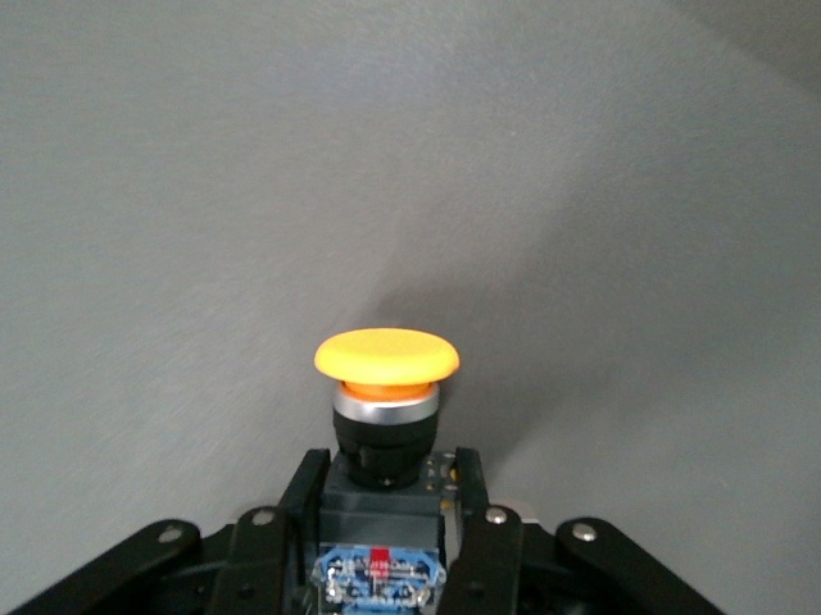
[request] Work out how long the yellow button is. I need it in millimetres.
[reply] Around 38 mm
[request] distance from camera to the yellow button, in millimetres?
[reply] Around 124 mm
